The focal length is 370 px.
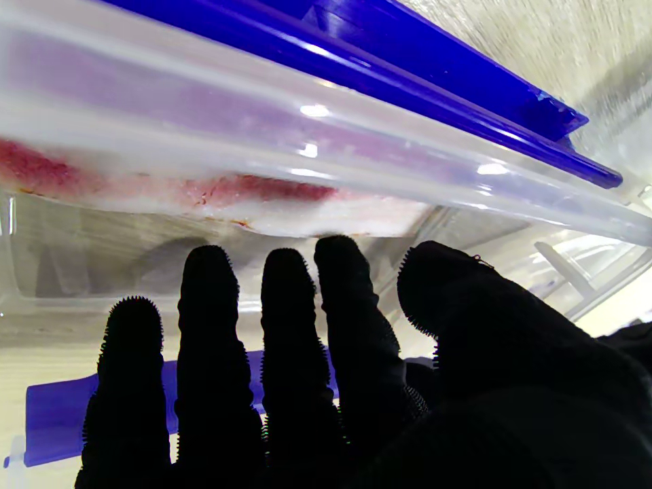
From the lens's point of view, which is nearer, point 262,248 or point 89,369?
point 262,248

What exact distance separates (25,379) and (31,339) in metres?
0.03

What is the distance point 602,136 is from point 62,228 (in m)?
0.24

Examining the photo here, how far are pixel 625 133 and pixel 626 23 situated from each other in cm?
7.6

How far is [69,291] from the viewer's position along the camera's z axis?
0.13m

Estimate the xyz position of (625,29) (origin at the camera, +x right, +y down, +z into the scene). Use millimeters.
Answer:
(112, -81, 138)

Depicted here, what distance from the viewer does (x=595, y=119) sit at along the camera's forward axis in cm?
17.4

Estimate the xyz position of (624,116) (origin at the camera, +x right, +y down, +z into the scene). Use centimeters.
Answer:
(14.6, -6.3, 18.1)

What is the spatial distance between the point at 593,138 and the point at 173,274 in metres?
0.21

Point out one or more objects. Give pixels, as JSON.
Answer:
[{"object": "bacon", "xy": [208, 197]}]

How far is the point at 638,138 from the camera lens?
0.20 meters

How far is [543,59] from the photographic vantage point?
0.13 meters

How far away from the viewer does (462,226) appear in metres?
0.19

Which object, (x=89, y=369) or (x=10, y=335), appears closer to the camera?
(x=10, y=335)

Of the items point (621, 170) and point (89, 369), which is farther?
point (621, 170)

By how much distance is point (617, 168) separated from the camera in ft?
0.72

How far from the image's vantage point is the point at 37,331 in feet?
0.46

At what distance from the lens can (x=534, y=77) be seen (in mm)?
139
